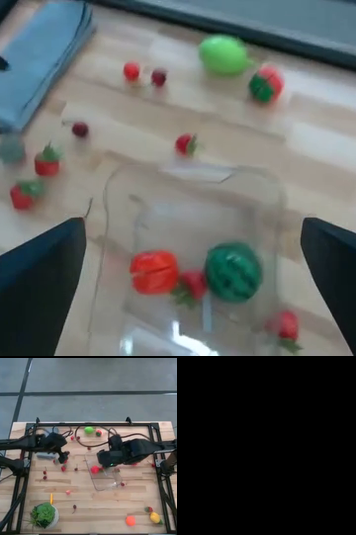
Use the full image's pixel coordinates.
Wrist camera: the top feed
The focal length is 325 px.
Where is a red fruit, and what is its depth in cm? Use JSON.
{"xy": [153, 270], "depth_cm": 33.5}
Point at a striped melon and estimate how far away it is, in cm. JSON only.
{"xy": [234, 269], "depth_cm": 31.8}
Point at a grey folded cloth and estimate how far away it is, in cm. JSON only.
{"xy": [31, 74], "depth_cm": 49.9}
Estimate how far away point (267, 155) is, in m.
0.42
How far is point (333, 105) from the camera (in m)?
0.43
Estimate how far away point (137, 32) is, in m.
0.52
